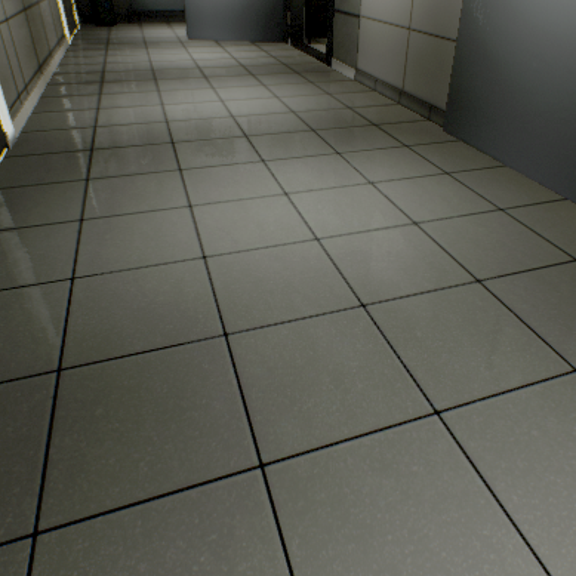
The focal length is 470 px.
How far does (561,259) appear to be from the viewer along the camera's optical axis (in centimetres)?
195

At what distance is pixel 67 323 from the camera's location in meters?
1.68

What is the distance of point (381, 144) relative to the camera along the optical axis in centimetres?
314

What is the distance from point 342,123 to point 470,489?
294 centimetres

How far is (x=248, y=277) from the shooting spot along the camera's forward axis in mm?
1884

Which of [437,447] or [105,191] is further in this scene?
[105,191]

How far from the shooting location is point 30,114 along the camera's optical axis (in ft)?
12.1

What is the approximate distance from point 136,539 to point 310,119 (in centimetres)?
317

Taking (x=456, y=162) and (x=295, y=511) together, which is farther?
(x=456, y=162)

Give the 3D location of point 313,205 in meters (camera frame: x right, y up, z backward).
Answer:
(0.13, 0.43, -2.39)

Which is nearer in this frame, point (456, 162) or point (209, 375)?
point (209, 375)

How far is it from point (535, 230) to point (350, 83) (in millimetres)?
3113

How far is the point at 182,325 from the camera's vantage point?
1.66 meters

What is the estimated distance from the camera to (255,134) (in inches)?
131

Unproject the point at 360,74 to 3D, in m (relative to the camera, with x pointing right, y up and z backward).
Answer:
(0.74, 2.18, -4.59)

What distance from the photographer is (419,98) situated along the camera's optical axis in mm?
3690

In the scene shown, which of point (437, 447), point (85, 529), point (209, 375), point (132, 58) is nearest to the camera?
point (85, 529)

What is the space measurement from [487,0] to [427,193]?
51.5 inches

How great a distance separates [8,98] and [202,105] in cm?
138

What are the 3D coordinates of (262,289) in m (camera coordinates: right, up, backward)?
(-0.09, 0.00, -1.82)

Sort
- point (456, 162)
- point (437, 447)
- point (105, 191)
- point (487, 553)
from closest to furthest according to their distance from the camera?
1. point (487, 553)
2. point (437, 447)
3. point (105, 191)
4. point (456, 162)

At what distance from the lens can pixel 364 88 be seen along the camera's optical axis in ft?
14.7

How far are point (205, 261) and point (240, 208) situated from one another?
50 centimetres
